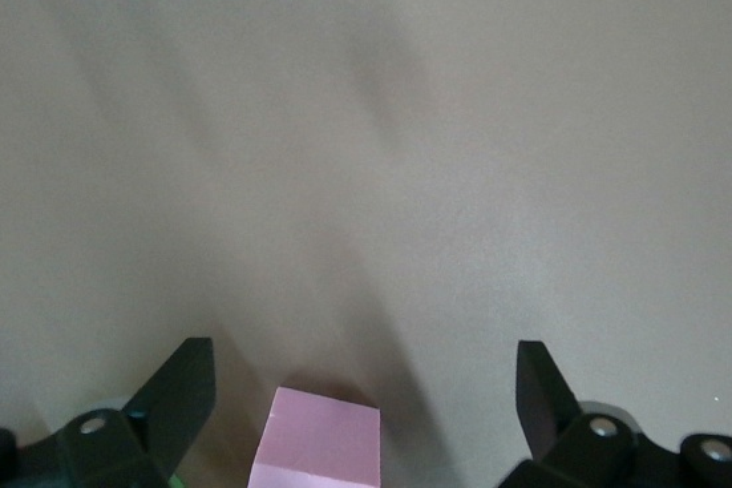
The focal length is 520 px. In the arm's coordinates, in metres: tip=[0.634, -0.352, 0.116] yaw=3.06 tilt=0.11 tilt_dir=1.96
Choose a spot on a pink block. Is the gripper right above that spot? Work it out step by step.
Pink block: pixel (320, 442)
Where the gripper would land: (367, 247)
Gap right in the image ≈ -0.026 m
Gap up in the image ≈ -0.093 m
Image right, in the arm's axes = (cos(yaw), sin(yaw)) = (cos(3.06), sin(3.06)) = (-0.997, 0.082)
Image up, in the arm's axes = (-sin(yaw), cos(yaw)) = (-0.082, -0.997)
Move = gap right × image right + gap up × image up = -0.026 × (-0.997, 0.082) + (-0.093) × (-0.082, -0.997) = (0.034, 0.091) m
Goal = tip + move = (0.634, -0.352) + (0.034, 0.091) = (0.668, -0.261) m
Distance to move = √(0.034² + 0.091²) = 0.097 m
Lined up (within 0.02 m)? 0.097 ≥ 0.02, so no
